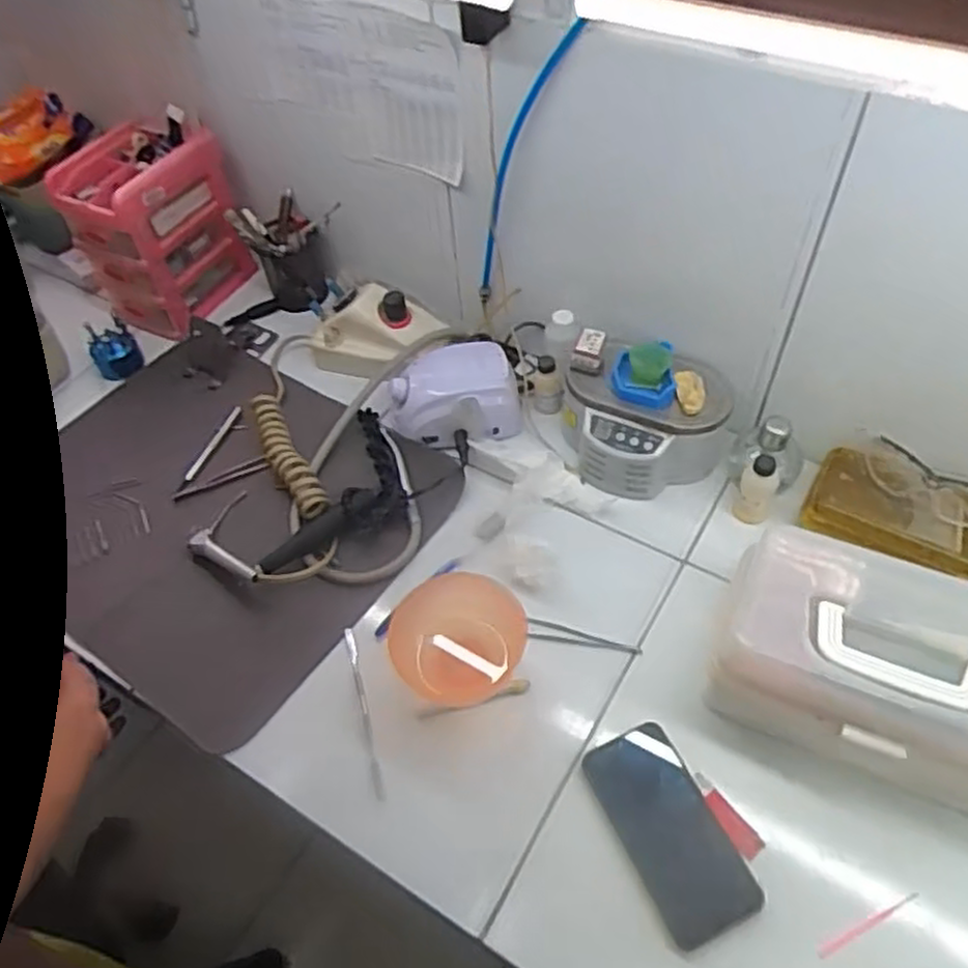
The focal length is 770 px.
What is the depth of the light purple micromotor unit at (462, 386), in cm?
91.7
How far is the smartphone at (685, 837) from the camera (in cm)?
65.2
